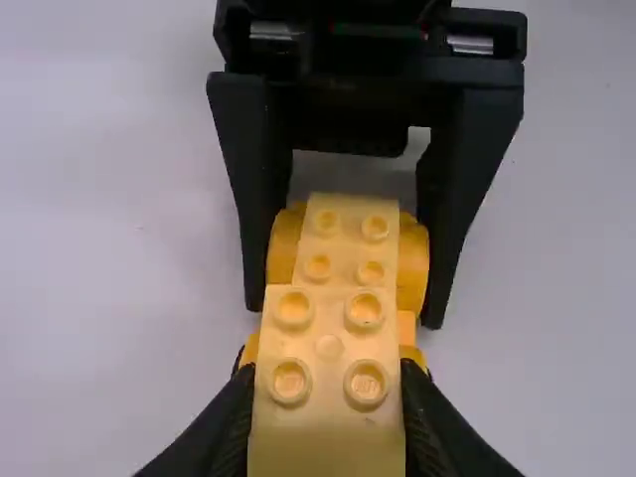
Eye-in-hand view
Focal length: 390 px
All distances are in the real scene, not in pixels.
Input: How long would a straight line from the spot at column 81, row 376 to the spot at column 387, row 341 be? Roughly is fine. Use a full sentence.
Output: Measured in 3D, the distance from the spot at column 81, row 376 to the spot at column 387, row 341 is 12 centimetres.
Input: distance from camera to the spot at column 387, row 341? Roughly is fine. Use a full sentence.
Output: The spot at column 387, row 341 is at a depth of 9 centimetres.
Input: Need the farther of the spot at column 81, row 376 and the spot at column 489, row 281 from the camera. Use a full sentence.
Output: Seen from the camera, of the spot at column 81, row 376 and the spot at column 489, row 281 the further one is the spot at column 489, row 281.
